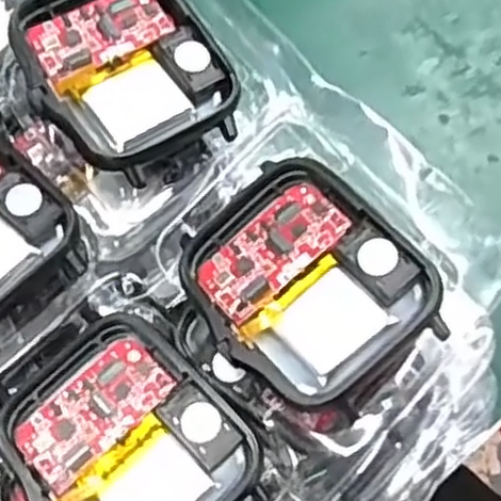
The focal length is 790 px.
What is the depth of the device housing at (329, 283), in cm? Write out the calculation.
Endpoints: (226, 205), (377, 376)
Physical size ≈ 4.4 cm
Size in pixels = √((377 − 226)² + (376 − 205)²) = 228 px
Depth = focal length × physical size / size in pixels = 790 × 4.4 / 228 = 15.2 cm
